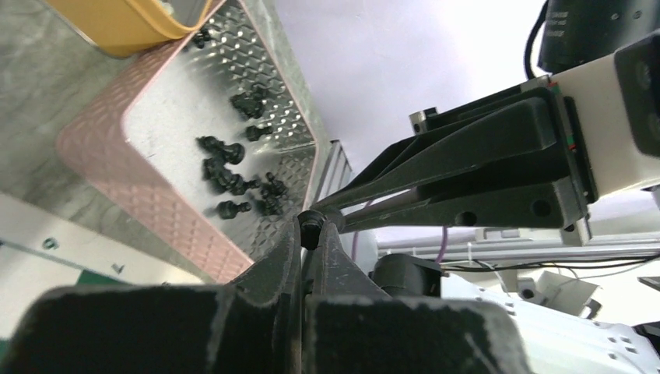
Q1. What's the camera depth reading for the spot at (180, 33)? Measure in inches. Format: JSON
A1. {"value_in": 7.5}

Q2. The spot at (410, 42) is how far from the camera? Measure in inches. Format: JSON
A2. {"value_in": 17.7}

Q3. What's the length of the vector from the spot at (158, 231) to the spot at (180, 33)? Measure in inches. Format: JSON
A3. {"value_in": 4.8}

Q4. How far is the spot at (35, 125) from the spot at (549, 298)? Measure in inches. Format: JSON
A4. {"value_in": 30.1}

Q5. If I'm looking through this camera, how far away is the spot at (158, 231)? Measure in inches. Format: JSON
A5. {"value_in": 8.5}

